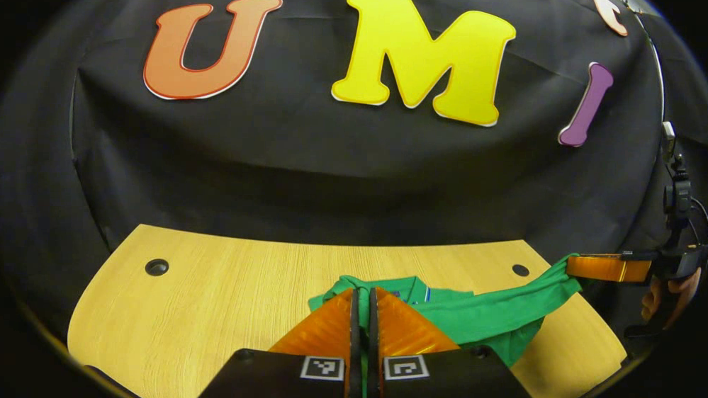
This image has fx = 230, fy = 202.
Would you say the point at <242, 166> is behind the desk at pixel <210, 299>, depth-wise, from the camera's view? (Y/N) Y.
Range to the point at <379, 50>? 30.9 cm.
Say how much deeper the point at <450, 206> sits than the point at <200, 128>. 13.4 cm.
Can you tell how far the point at <199, 168> is from the camera? 37.7 cm.
Is distance camera to the point at <517, 73> smaller than 70 cm? (Y/N) Y.
Estimate, in the real 3D scene, the distance from the desk at pixel <210, 299> to the point at <200, 128>. 35.0 cm.
